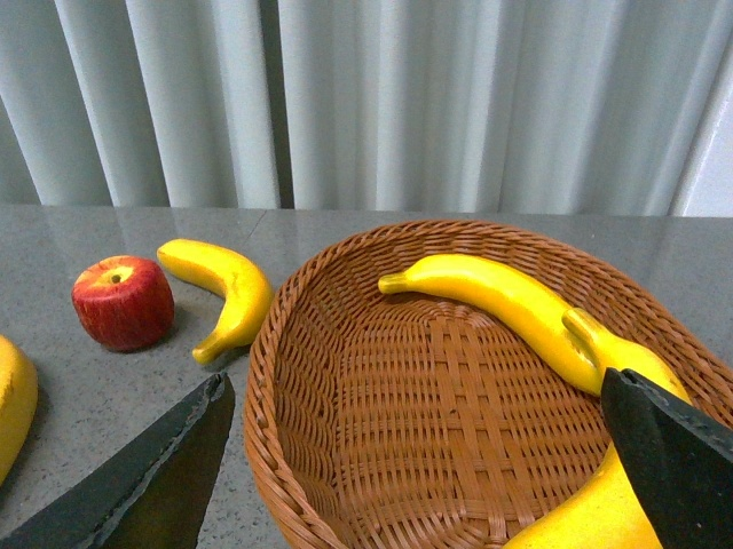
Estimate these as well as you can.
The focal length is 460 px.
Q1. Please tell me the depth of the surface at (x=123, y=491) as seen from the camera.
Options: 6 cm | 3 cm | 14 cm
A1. 6 cm

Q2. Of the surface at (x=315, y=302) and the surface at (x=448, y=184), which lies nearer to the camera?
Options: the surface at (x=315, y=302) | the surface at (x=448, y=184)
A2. the surface at (x=315, y=302)

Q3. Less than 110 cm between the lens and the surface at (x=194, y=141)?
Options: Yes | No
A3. Yes

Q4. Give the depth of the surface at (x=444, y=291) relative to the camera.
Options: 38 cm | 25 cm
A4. 38 cm

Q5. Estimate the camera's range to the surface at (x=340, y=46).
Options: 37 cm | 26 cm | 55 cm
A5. 55 cm

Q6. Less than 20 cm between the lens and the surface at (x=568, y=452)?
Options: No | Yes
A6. No

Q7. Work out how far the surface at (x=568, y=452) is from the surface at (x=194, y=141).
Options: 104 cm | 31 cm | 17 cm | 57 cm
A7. 57 cm

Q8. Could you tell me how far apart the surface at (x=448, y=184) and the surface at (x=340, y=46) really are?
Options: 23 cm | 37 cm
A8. 23 cm

